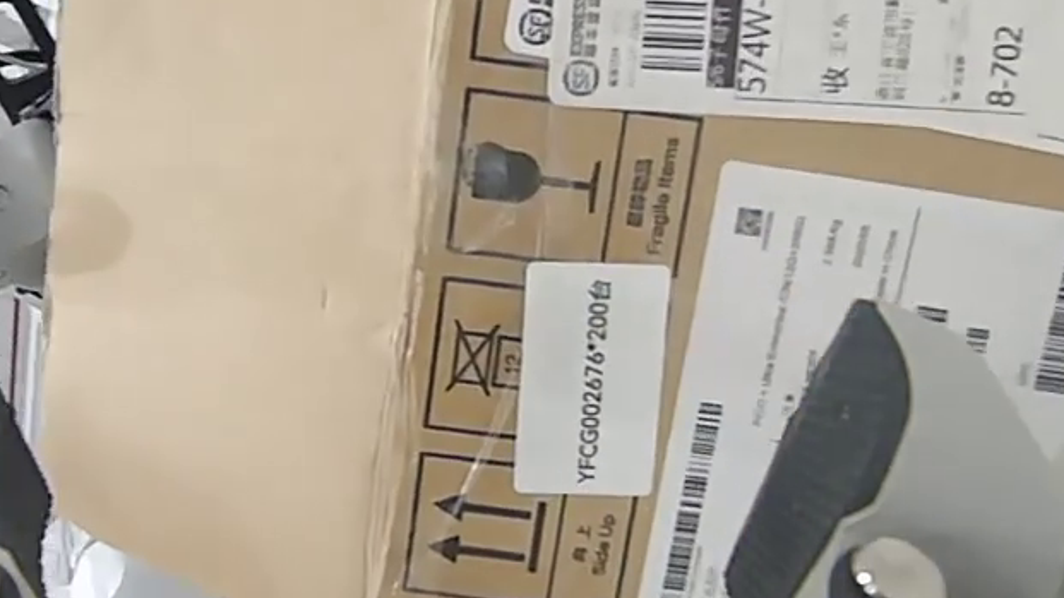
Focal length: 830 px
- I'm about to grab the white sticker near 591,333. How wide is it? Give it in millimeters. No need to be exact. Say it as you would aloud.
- thirty-one millimetres
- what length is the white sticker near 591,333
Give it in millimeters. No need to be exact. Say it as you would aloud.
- fifty-one millimetres
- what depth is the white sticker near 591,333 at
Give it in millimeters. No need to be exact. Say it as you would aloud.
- one hundred seventy-eight millimetres
